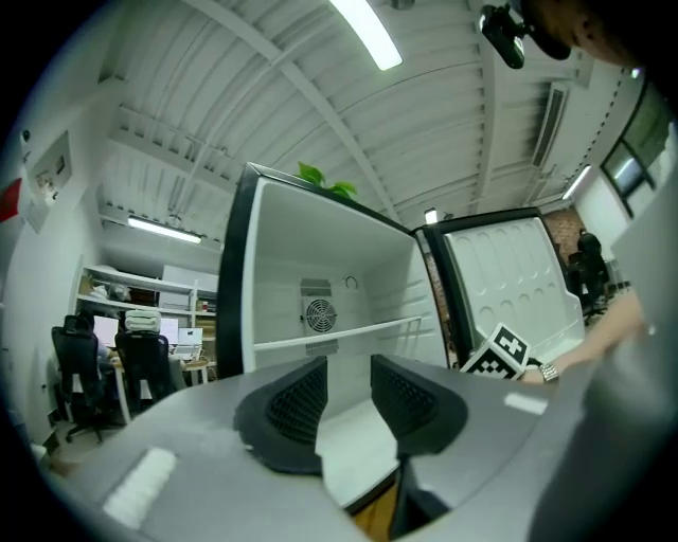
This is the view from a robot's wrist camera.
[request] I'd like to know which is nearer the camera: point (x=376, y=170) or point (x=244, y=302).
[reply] I'd say point (x=244, y=302).
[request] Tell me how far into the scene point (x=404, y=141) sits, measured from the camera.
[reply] I'd say 1.56 meters.
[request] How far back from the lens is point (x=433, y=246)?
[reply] That's 0.36 meters.
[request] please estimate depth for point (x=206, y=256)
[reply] 2.96 meters from the camera.
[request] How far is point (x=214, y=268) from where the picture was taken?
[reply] Maybe 3.32 meters.
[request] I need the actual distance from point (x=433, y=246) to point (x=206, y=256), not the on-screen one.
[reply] I get 4.26 meters.
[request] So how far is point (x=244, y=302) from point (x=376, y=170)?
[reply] That's roughly 2.44 meters.
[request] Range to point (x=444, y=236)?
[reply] It's roughly 0.35 meters from the lens.
